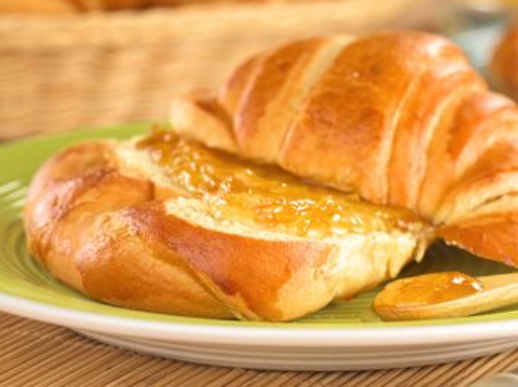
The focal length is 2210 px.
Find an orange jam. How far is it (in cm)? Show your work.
Pixel: (267, 194)
Edges: (136, 144), (421, 223)
Apparent size = sqrt((421 - 136)^2 + (223 - 144)^2) = 296 px
Physical size ≈ 8.1 cm
Distance = focal length * physical size / apparent size = 2210 * 8.1 / 296 = 60.5 cm
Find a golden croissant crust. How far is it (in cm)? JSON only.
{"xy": [398, 138], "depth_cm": 61.5}
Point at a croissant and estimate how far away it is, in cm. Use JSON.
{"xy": [321, 197], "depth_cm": 60.4}
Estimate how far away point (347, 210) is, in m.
0.602
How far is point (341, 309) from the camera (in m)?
0.590
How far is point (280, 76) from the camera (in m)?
0.630
